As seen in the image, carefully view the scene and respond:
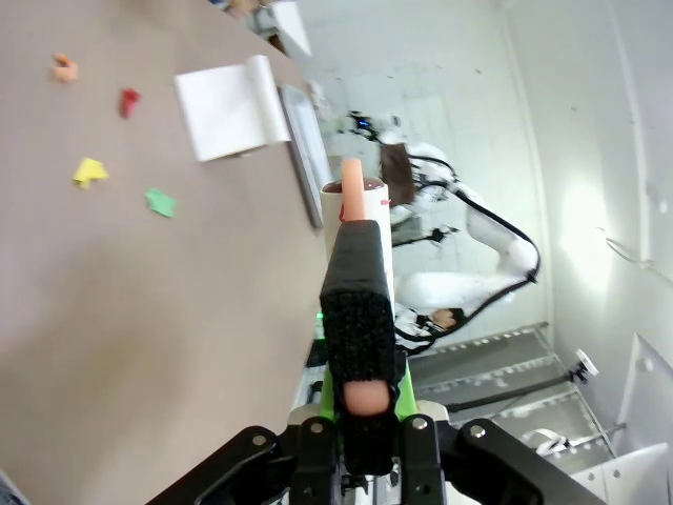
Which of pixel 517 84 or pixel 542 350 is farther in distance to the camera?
pixel 542 350

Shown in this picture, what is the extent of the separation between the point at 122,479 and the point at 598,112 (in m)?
2.975

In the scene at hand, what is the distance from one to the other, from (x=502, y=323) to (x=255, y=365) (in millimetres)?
4287

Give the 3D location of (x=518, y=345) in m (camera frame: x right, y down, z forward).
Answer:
(2.091, 1.008, 3.984)

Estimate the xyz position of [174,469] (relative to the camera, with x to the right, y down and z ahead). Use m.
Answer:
(-0.122, 0.158, 0.236)

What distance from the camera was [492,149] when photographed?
11.853ft

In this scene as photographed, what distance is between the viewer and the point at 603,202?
7.732 feet

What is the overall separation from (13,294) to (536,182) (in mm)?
4216

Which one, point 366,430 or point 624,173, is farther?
point 624,173

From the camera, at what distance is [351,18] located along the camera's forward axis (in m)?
3.388

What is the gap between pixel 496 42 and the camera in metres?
3.233

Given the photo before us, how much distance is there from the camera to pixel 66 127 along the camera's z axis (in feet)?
0.665

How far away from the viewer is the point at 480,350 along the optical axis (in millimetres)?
4112

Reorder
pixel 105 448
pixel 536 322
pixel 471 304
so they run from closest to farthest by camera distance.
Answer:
pixel 105 448 → pixel 471 304 → pixel 536 322

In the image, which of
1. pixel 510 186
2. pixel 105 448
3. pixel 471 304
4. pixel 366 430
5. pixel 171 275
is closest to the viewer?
pixel 366 430

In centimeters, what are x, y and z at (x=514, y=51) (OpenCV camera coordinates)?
(174.9, -204.2, 309.7)

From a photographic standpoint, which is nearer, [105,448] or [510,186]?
[105,448]

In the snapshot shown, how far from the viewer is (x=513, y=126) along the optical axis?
3.482 metres

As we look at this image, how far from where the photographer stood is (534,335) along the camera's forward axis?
4061 millimetres

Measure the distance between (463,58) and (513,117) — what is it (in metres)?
0.793

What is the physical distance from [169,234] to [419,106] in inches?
148.28

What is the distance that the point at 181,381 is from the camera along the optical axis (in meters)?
0.281

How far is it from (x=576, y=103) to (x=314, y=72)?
2553 mm
